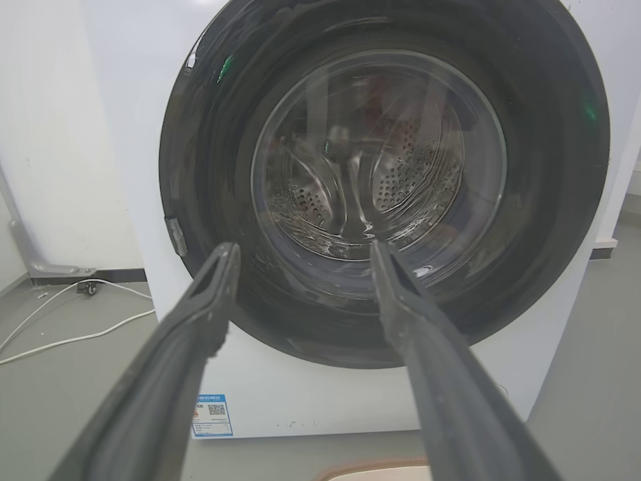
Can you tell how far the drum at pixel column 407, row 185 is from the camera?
46.3cm.
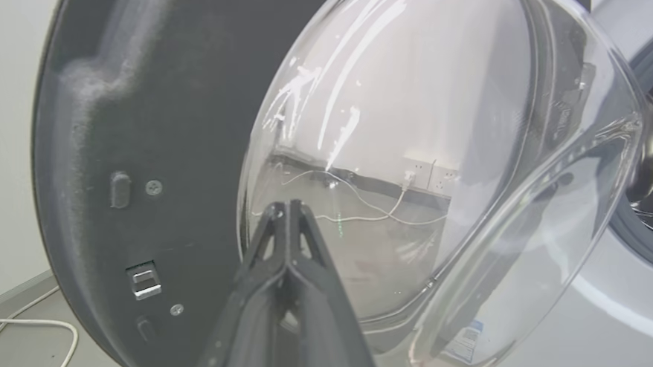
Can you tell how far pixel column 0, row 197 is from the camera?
67.4cm.
